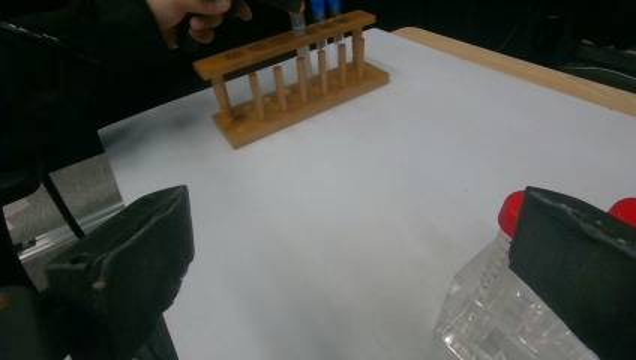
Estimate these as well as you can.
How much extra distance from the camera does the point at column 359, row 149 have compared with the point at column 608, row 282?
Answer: 11.7in
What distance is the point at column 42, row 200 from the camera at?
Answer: 51.1in
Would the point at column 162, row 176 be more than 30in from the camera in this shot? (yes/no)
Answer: no
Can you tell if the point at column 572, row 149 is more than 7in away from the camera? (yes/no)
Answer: yes
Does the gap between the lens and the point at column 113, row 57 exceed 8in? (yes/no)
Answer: yes
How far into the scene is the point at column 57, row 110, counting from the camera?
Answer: 13.2in
